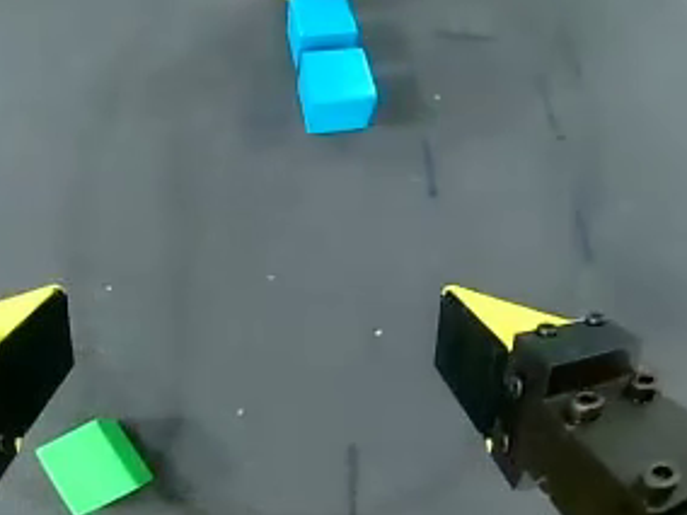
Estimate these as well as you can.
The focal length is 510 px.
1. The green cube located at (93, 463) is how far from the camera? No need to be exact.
About 16cm.
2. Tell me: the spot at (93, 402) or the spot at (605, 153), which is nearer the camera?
The spot at (93, 402).
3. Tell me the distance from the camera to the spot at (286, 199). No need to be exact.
About 23cm.
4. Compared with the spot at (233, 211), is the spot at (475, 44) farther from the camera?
Yes.
